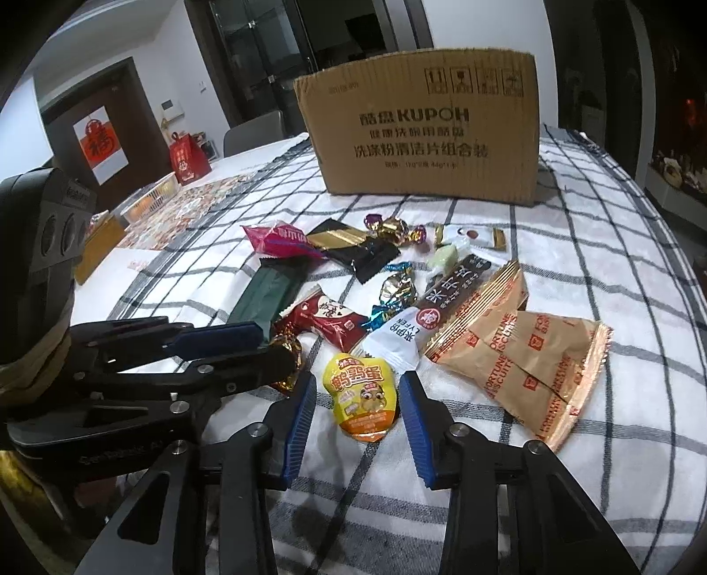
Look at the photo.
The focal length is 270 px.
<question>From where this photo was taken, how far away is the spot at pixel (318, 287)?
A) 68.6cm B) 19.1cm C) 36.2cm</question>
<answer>B)</answer>
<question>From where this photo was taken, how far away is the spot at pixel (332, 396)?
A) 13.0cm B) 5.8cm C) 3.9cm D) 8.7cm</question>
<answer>A)</answer>
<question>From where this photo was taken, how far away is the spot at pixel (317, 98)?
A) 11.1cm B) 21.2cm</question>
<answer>B)</answer>
